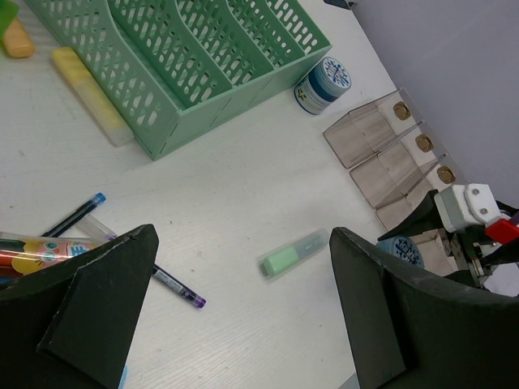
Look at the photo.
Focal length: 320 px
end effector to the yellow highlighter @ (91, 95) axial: 8.3 in
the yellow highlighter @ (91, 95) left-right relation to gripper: left
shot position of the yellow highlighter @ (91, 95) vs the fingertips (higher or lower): higher
